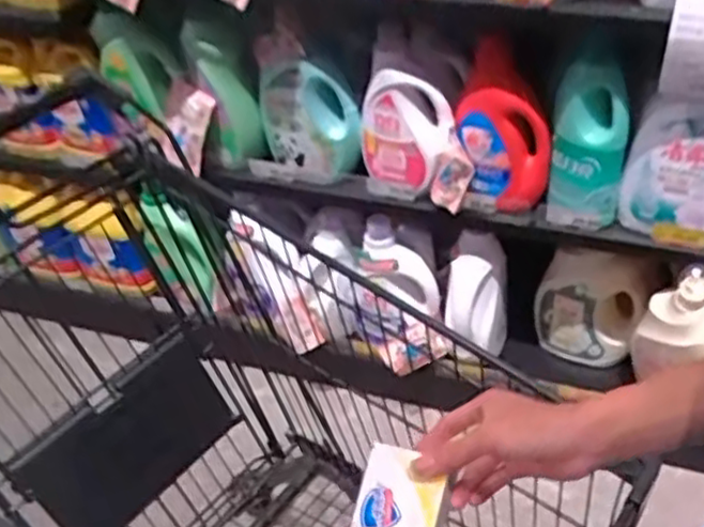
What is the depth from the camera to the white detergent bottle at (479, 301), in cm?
165.4
